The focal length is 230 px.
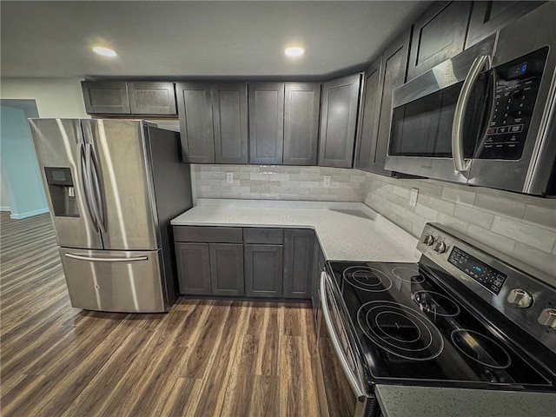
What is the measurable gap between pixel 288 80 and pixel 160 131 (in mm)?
1305

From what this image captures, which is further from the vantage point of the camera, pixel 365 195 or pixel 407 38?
pixel 365 195

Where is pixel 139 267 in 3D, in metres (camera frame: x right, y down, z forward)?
(-1.24, 0.53, 2.04)

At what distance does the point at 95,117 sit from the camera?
2488 mm

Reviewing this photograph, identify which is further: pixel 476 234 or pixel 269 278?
pixel 269 278

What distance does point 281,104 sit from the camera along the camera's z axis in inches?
86.8

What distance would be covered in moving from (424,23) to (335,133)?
1.09 meters

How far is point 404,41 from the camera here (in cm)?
123

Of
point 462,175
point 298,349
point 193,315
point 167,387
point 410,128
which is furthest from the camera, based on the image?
point 193,315

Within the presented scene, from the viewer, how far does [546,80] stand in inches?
19.3

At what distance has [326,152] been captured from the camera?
222cm

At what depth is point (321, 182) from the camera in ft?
8.61

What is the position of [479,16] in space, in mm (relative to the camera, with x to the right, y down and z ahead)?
(639, -606, 719)

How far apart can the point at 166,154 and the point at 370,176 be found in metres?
2.04

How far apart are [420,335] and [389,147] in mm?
883

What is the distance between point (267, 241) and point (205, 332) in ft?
3.13

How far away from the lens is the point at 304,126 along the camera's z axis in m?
2.24

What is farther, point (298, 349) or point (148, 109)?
point (148, 109)

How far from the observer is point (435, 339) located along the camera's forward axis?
82 centimetres

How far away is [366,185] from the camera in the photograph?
8.38 feet

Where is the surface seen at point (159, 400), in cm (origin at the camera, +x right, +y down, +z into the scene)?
(-76, 123, 145)

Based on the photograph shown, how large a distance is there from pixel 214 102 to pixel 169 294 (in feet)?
6.32

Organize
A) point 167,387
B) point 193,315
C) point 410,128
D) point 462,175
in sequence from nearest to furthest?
point 462,175
point 410,128
point 167,387
point 193,315
